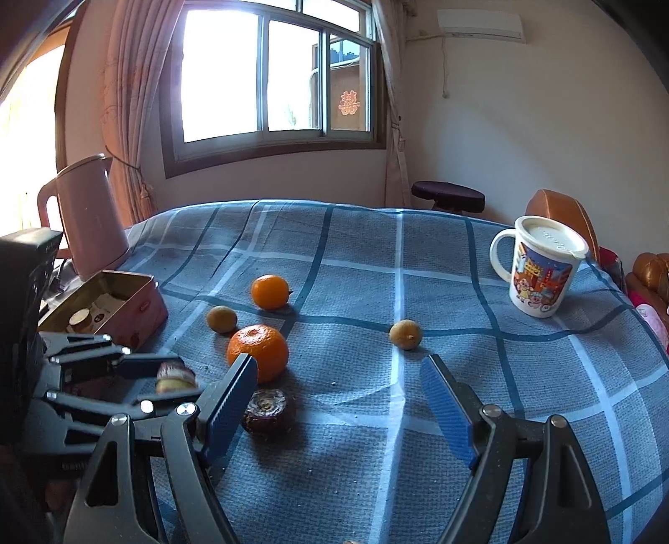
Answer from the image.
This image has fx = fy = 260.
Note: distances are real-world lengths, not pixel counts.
The spot at <257, 161> and the spot at <413, 453> sit about 147.0 cm from each other.
Relative to the camera, the spot at <513, 185> sits at a depth of 168.1 cm.
Looking at the spot at <257, 161> and the spot at <420, 442>, the one further back is the spot at <257, 161>.
Out of the spot at <306, 131> and the spot at <413, 453>, the one further from the camera is the spot at <306, 131>.
Straight-line distance, the spot at <513, 185> to the spot at <306, 131>: 172.3 cm.
From the spot at <249, 88> to the spot at <420, 442> it is 166.4 cm.
The photo places the spot at <249, 88> at a depth of 108.1 cm.
